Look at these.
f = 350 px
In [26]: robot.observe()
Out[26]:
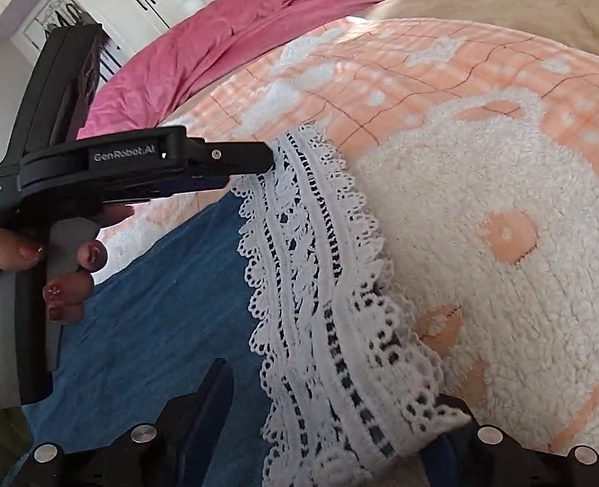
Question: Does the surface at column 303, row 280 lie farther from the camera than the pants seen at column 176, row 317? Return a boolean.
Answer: False

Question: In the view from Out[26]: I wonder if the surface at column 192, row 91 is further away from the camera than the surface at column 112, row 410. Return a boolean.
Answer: True

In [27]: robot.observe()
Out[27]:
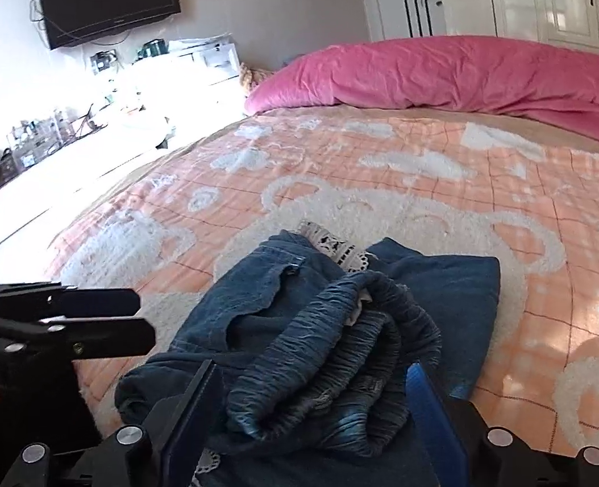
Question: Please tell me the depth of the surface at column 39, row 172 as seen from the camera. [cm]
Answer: 112

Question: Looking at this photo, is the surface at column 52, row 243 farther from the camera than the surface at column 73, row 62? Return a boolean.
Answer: False

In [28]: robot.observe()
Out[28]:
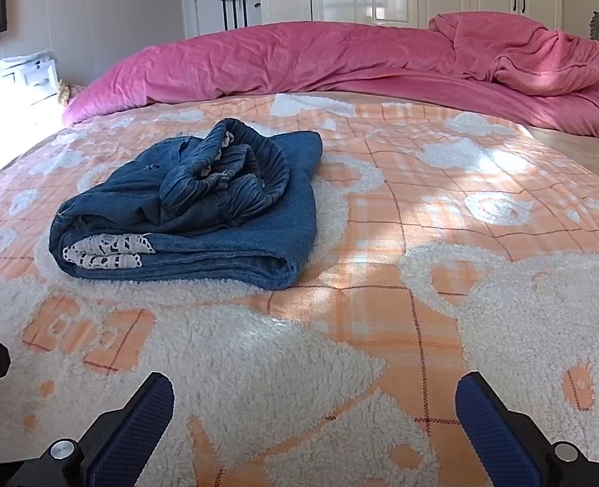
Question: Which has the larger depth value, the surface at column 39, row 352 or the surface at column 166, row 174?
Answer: surface at column 166, row 174

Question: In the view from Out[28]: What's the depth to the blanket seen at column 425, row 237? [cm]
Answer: 24

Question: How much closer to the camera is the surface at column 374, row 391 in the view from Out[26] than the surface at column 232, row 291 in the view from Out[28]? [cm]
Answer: 12

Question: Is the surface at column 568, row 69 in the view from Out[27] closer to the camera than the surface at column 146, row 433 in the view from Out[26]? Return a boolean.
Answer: False

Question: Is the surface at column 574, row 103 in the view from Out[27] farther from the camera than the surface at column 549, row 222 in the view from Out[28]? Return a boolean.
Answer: True

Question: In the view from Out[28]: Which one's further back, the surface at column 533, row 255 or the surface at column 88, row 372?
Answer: surface at column 533, row 255

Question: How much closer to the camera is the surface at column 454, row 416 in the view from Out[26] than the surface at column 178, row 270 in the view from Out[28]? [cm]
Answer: 13

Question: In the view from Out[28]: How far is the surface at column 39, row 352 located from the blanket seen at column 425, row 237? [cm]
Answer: 27

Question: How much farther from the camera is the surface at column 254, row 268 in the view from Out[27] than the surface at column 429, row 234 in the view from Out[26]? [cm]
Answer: 10

